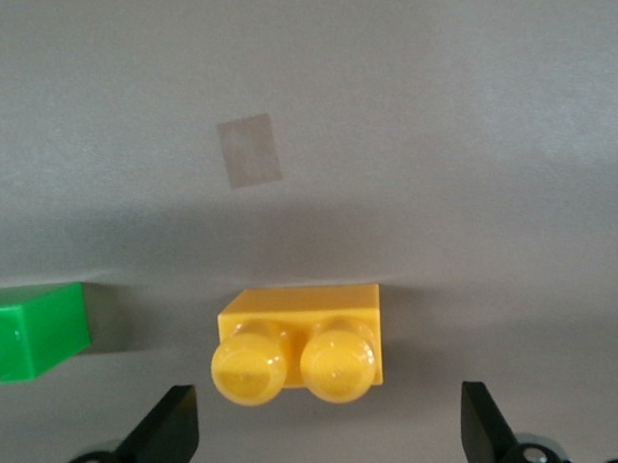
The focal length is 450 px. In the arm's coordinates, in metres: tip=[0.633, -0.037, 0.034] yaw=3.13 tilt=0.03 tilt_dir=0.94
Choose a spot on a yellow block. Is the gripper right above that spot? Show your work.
Yellow block: pixel (313, 338)
Where the gripper would land: (331, 392)
Offset right in the image ≈ -0.005 m
Offset up in the image ≈ 0.023 m
Image right, in the arm's axes = (cos(yaw), sin(yaw)) = (cos(3.13), sin(3.13)) = (-1.000, 0.012)
Image up, in the arm's axes = (-sin(yaw), cos(yaw)) = (-0.012, -1.000)
Move = offset right × image right + offset up × image up = -0.005 × (-1.000, 0.012) + 0.023 × (-0.012, -1.000) = (0.005, -0.023) m
Target = tip + move = (0.633, -0.037) + (0.005, -0.023) = (0.638, -0.060) m
Length of the move = √(0.005² + (-0.023)²) = 0.024 m
Lined up (within 0.02 m)? 0.024 ≥ 0.02, so no
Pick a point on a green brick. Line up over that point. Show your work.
Green brick: pixel (36, 322)
Where the gripper would land: (331, 392)
Offset right in the image ≈ -0.118 m
Offset up in the image ≈ 0.024 m
Image right, in the arm's axes = (cos(yaw), sin(yaw)) = (cos(3.13), sin(3.13)) = (-1.000, 0.012)
Image up, in the arm's axes = (-sin(yaw), cos(yaw)) = (-0.012, -1.000)
Move = offset right × image right + offset up × image up = -0.118 × (-1.000, 0.012) + 0.024 × (-0.012, -1.000) = (0.118, -0.025) m
Target = tip + move = (0.633, -0.037) + (0.118, -0.025) = (0.751, -0.062) m
Length of the move = √(0.118² + (-0.025)²) = 0.121 m
Already lined up (within 0.02 m)? 0.121 ≥ 0.02, so no
